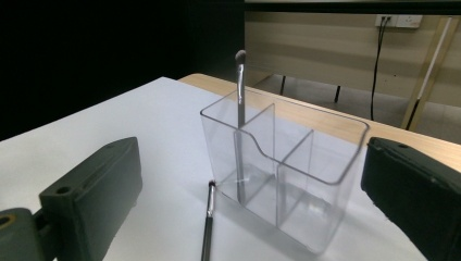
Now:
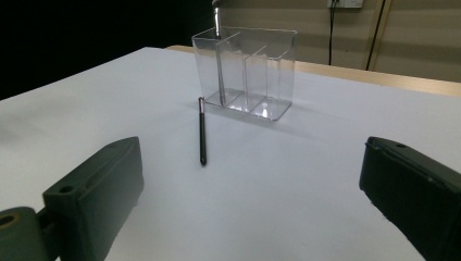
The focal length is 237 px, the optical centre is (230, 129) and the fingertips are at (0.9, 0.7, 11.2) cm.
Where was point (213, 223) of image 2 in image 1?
out of view
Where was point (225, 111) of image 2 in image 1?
[244, 214]
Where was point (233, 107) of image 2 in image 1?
[255, 208]
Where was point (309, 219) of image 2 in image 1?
out of view
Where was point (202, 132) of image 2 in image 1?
[204, 257]
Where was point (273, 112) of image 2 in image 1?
[316, 233]
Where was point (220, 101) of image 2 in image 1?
[237, 194]
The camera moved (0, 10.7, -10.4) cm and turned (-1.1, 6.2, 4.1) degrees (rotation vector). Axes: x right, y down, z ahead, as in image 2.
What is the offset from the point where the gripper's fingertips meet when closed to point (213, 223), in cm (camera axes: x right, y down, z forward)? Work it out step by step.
In image 1: out of view, so can't triangulate
Estimated depth ≈ 19.9 cm
Right of the camera = (x - centre x) * depth / focal length = (213 - 230) * 19.9 / 237 = -1.4 cm
Down from the camera = (y - centre y) * depth / focal length = (223 - 129) * 19.9 / 237 = 7.9 cm
From the fingertips = (right, down, depth) - fingertips = (-1.4, 7.9, 19.9) - (0.9, 0.7, 11.2) = (-2.3, 7.2, 8.7) cm
Between the fingers? no
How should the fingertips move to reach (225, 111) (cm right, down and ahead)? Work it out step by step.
In image 1: (244, 214)
Lens distortion: small
Corrected for the turn = (244, 214) rotated by (1.1, -6.2, -4.1) degrees = (224, 208)
Parallax in y = 208 - 111 = 97 px
Pixels from centre = 208 - 129 = 79 px
Depth = (focal length * move down - pixels from centre * move ahead) / parallax = (237 * 10.7 - 79 * (-10.4)) / 97 = (2535.9 - (-821.6)) / 97 = 3357.5 / 97 = 34.6 cm
Right of the camera = (x - centre x) * depth / focal length = (225 - 230) * 34.6 / 237 = -0.7 cm
Down from the camera = (y - centre y) * depth / focal length = (111 - 129) * 34.6 / 237 = -2.6 cm
From the fingertips = (right, down, depth) - fingertips = (-0.7, -2.6, 34.6) - (0.9, 0.7, 11.2) = (-1.6, -3.3, 23.4) cm
Between the fingers? no
